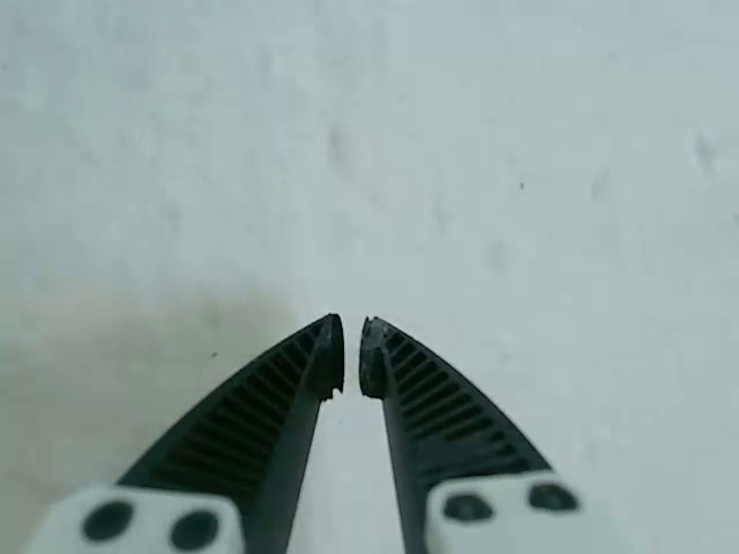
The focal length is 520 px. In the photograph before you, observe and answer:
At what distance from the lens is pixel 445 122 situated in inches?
6.88

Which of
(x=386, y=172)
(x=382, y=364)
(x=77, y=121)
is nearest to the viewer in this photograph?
(x=382, y=364)

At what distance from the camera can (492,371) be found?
6.60 inches

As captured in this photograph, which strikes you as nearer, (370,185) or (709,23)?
(370,185)

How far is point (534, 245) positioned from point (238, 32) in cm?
11.6

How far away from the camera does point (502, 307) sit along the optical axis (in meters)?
0.172

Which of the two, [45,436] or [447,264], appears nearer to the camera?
[45,436]

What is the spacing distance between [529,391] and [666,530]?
72 millimetres

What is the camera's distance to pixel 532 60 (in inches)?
7.51

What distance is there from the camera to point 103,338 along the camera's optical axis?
0.133 metres

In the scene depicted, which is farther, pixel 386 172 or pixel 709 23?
pixel 709 23

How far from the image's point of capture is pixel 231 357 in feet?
0.466

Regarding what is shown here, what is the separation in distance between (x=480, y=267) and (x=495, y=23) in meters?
0.089

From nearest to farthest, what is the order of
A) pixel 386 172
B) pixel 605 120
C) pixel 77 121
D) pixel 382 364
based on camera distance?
1. pixel 382 364
2. pixel 77 121
3. pixel 386 172
4. pixel 605 120

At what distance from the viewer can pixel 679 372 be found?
19.2cm

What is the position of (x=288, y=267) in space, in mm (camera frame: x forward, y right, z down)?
(151, -21, 0)

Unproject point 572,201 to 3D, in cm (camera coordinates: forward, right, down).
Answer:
(18.7, 7.5, -2.4)

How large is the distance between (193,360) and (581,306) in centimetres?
12.9

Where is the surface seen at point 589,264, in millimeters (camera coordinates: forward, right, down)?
(186, 80, -1)

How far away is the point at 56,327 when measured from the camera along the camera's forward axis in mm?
130

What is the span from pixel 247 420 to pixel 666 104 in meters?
0.205

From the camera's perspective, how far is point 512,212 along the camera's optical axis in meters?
0.179
